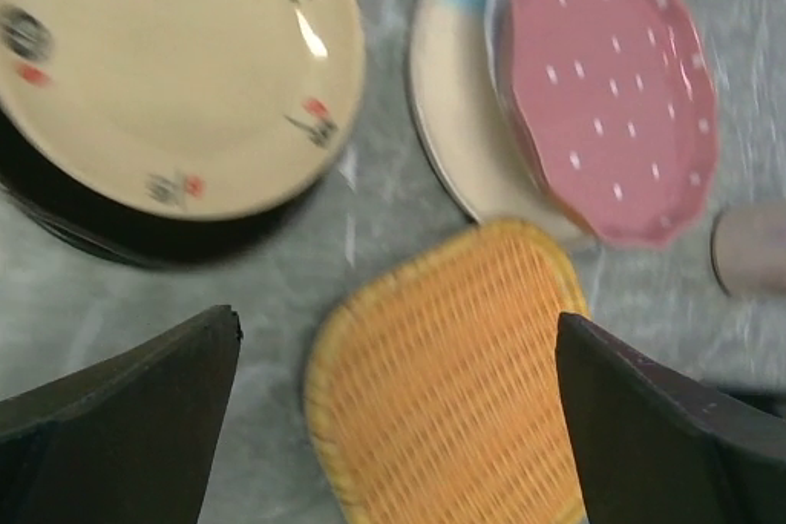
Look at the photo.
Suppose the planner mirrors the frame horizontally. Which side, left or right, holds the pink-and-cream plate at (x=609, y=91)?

Left.

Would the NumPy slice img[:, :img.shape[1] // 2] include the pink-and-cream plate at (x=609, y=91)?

No.

